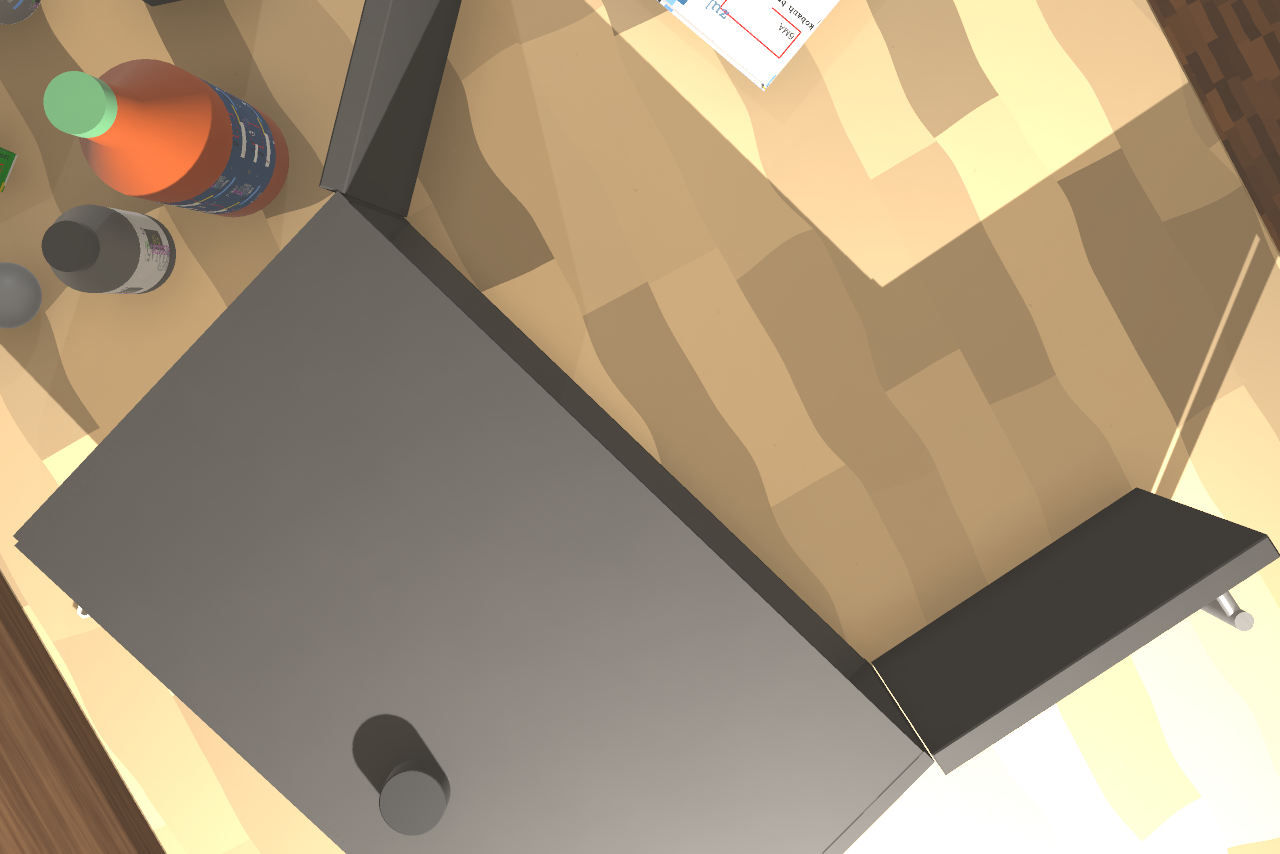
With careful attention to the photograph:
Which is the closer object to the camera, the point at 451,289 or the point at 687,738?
the point at 687,738

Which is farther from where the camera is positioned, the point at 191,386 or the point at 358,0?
the point at 358,0

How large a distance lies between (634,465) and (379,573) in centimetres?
26.4

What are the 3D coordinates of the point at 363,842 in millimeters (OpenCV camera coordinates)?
(-149, 224, 876)

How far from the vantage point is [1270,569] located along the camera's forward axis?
109.9 cm

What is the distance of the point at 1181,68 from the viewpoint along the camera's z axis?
1.075m

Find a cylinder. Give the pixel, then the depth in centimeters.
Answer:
[414,797], 85.2 centimeters

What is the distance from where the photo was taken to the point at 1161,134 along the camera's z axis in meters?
1.078

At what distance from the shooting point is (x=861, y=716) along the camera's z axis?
2.856 ft

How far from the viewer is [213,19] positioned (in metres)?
1.072

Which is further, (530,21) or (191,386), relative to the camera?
(530,21)

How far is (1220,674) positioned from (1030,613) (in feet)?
0.669

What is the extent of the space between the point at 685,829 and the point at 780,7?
0.521 meters

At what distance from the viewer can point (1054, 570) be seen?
40.77 inches

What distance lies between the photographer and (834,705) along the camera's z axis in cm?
87.0

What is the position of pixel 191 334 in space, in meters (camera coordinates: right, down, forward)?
(-0.300, -0.062, 1.087)

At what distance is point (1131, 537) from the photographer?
1001mm

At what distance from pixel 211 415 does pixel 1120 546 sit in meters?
0.545
